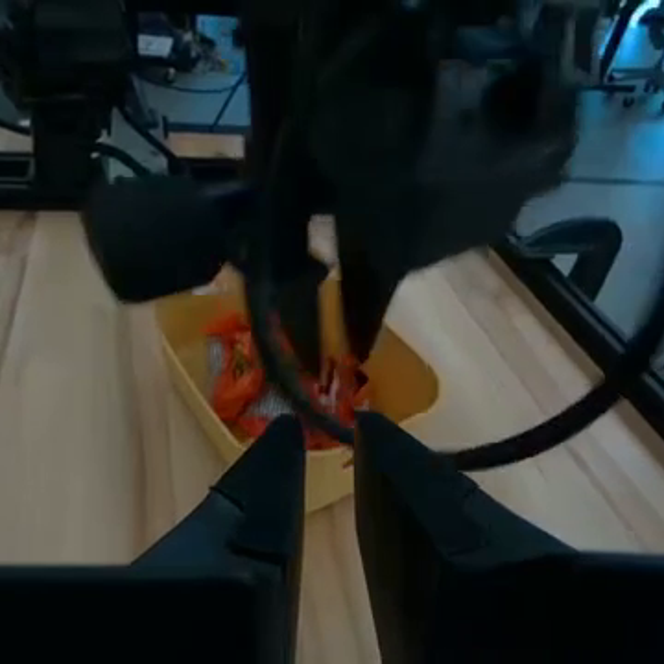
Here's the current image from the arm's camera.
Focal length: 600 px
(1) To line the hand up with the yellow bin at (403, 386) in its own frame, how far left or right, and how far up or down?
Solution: Right by 2.6 inches, down by 3.0 inches.
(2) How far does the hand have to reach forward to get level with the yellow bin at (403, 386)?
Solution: About 7.2 inches.
